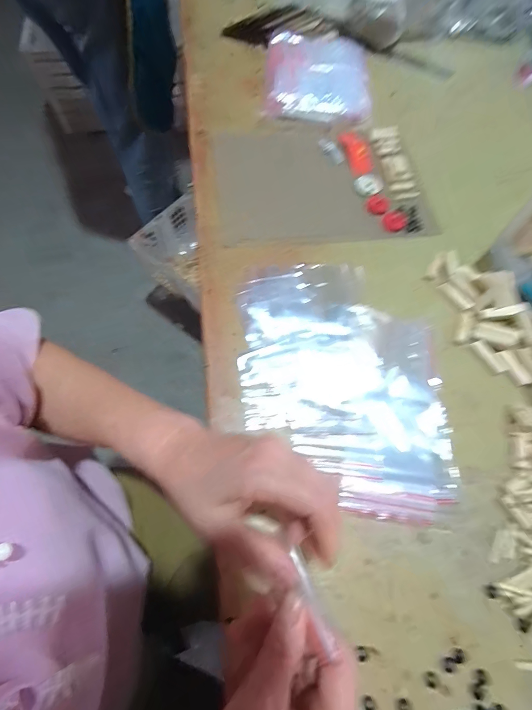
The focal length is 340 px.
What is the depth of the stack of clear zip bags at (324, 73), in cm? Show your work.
Edges: (264, 78), (368, 78)
Actual size: about 16.8 cm
Size in pixels = 368 - 264 = 104 px
Depth = focal length * actual size / size in pixels = 340 * 16.8 / 104 = 54.9 cm
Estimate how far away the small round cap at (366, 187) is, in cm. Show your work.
Edges: (353, 185), (383, 185)
Actual size: about 4.1 cm
Size in pixels = 383 - 353 = 30 px
Depth = focal length * actual size / size in pixels = 340 * 4.1 / 30 = 46.5 cm
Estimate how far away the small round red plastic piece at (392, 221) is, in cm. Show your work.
Edges: (381, 221), (407, 221)
Actual size: about 3.5 cm
Size in pixels = 407 - 381 = 26 px
Depth = focal length * actual size / size in pixels = 340 * 3.5 / 26 = 45.8 cm
